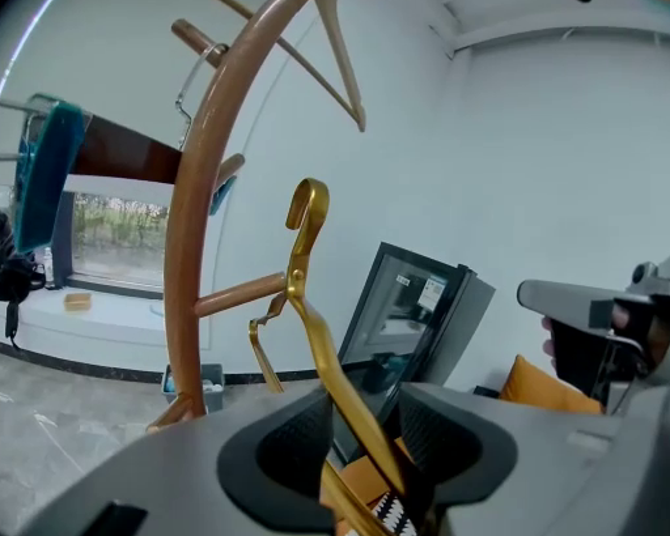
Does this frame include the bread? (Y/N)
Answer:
N
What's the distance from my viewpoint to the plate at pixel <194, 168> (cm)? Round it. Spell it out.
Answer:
Not in this picture
Tell me the distance between the wooden coat stand at pixel <194, 215> and the spot at <190, 280>. Report lengths in cm. Round it. Spell it out.
Answer:
Five centimetres
